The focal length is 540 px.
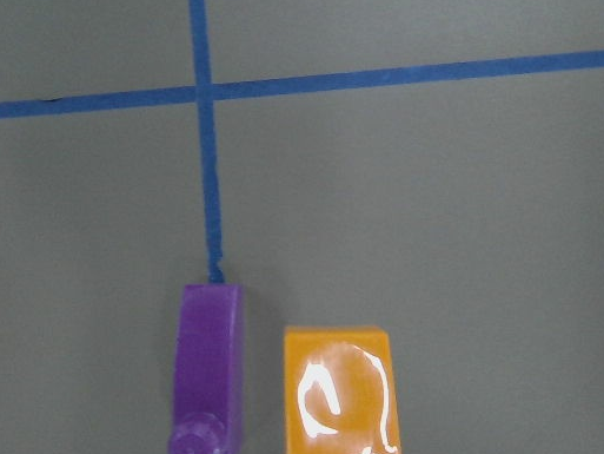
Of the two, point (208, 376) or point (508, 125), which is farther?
point (508, 125)

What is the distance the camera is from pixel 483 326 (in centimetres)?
31.3

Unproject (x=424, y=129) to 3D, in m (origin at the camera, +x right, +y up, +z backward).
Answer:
(0.072, 0.057, -0.321)

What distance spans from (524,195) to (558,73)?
0.241 ft

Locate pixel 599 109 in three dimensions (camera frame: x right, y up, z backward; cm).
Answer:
(17.2, 6.8, -31.6)

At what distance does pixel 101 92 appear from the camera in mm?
333

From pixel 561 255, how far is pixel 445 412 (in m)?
0.112

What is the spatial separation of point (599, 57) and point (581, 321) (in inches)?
6.01

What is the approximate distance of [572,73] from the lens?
31.8 centimetres

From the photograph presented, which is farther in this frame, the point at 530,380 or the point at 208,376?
the point at 530,380

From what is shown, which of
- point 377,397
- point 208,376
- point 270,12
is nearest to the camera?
point 377,397

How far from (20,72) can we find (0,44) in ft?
0.074

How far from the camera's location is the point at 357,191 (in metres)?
0.321

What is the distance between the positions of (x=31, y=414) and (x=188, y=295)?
128mm

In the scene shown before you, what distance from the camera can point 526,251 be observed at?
31.4 centimetres

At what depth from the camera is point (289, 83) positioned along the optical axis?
0.327m

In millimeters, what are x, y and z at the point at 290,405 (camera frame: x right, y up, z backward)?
(-3, -50, -152)

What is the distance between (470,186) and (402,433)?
0.148 metres

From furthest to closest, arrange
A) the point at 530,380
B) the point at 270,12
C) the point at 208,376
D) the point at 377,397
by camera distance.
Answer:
the point at 270,12 → the point at 530,380 → the point at 208,376 → the point at 377,397

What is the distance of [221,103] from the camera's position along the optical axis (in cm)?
32.9

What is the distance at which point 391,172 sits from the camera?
321 millimetres

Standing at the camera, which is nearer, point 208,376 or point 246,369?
point 208,376

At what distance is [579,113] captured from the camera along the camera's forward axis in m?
0.316
